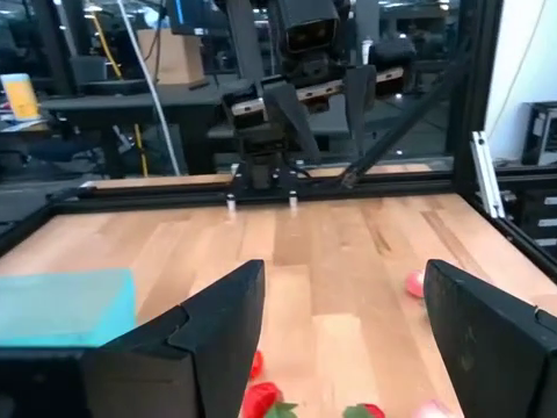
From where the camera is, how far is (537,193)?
2.098ft

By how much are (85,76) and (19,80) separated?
3.616 feet

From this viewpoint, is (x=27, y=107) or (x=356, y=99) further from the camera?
(x=27, y=107)

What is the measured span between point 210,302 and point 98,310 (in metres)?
0.368

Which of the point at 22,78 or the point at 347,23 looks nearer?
the point at 347,23

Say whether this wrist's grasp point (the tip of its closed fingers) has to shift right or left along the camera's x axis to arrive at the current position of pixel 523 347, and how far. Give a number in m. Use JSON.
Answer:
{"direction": "right", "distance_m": 0.021}

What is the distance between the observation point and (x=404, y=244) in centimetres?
50.6

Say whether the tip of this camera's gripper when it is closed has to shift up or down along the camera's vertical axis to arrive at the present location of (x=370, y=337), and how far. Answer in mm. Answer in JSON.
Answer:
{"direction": "down", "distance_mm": 103}

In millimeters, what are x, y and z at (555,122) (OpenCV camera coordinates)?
(2246, -703, 2835)

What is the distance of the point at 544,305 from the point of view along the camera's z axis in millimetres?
368

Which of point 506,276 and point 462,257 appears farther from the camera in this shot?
point 462,257

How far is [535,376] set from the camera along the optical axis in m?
0.057

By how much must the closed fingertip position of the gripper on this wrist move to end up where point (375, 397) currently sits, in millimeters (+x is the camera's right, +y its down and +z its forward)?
(57, 131, 184)

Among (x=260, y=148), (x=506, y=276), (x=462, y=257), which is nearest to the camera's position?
(x=506, y=276)

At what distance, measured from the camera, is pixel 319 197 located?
666 mm

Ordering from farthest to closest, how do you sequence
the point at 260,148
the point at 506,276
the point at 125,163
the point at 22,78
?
the point at 125,163
the point at 22,78
the point at 260,148
the point at 506,276

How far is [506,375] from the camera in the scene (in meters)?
0.065

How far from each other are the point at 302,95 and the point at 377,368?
0.854 feet

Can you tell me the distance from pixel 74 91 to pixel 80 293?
85.4 cm

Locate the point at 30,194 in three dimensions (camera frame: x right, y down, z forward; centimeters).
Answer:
(-196.4, -11.4, 317.0)

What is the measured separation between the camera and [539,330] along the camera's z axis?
6.1 cm

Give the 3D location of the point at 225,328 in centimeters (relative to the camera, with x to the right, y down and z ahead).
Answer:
(-1.0, 2.3, 7.3)

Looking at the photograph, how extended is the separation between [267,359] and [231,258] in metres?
0.191

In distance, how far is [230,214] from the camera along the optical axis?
64.0cm

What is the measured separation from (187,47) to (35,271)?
0.868 meters

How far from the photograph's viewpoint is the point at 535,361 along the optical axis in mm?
57

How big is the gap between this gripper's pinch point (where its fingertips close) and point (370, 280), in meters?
0.346
